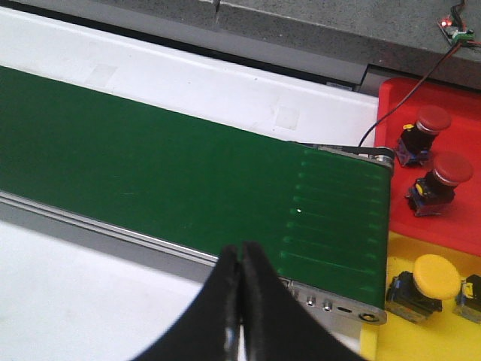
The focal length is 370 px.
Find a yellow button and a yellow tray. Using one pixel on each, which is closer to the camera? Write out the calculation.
Yellow button: at (429, 282), depth ≈ 30.1 cm
Yellow tray: at (443, 339), depth ≈ 34.7 cm
Compare the depths: 30.1 < 34.7
Closer to the camera: yellow button
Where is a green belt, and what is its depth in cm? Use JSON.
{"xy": [188, 174], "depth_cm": 36.0}
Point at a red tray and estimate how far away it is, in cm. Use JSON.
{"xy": [451, 218], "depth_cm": 42.5}
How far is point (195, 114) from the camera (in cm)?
50.9
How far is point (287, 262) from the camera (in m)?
0.31
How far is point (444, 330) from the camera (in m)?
0.35
